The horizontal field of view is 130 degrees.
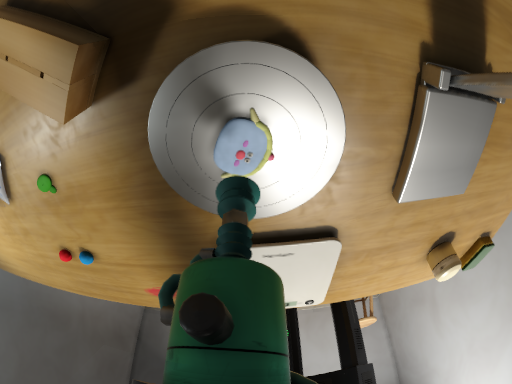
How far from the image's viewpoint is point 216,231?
281 millimetres

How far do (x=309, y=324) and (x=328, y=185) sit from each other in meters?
2.292

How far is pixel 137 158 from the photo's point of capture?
0.690 ft

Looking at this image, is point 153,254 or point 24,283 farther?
point 24,283

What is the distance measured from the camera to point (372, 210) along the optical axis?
0.261m

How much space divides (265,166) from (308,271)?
0.692 ft

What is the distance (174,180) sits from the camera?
0.179 meters

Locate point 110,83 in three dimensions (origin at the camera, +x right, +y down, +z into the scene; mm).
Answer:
(-132, -98, 158)

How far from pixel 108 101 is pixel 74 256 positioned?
0.364 metres

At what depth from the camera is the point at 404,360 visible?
1.332 m

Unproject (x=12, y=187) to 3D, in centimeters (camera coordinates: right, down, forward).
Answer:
(-42.8, -0.8, 22.9)

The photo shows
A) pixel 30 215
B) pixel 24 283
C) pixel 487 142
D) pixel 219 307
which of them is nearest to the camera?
pixel 219 307

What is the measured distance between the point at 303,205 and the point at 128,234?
0.247 m

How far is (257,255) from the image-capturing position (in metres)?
0.285

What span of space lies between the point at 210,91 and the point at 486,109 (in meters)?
0.288

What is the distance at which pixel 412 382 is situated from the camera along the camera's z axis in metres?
1.105

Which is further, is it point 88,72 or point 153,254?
point 153,254

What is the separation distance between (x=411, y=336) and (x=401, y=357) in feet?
1.057

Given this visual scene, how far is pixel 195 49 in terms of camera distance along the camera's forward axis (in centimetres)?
14.8

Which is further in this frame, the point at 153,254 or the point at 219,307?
the point at 153,254

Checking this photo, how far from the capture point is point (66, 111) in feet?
0.423

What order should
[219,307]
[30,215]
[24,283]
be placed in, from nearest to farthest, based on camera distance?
[219,307] → [30,215] → [24,283]

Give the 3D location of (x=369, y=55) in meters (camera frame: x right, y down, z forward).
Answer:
(0.095, -0.114, 0.148)
